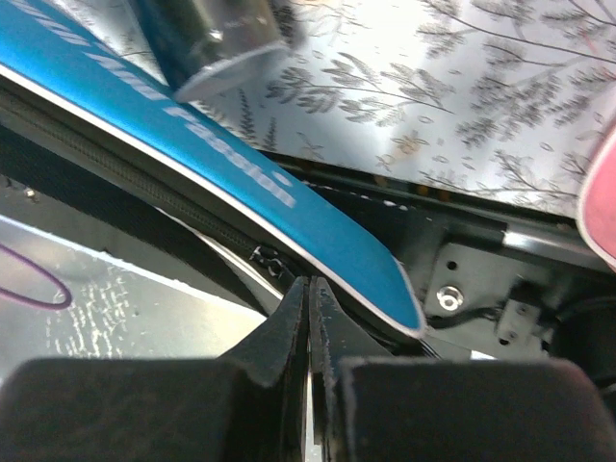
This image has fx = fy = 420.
The point at column 231, row 324 and the point at column 106, row 126: which is further from the camera? Answer: point at column 231, row 324
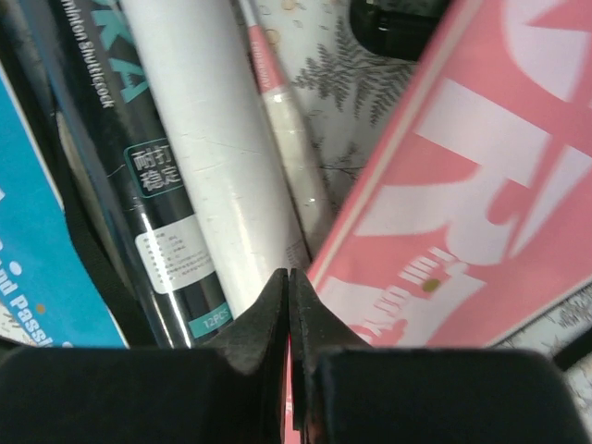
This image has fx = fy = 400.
The point at column 14, row 294 and the point at column 356, row 60: which is further from the camera? Answer: point at column 14, row 294
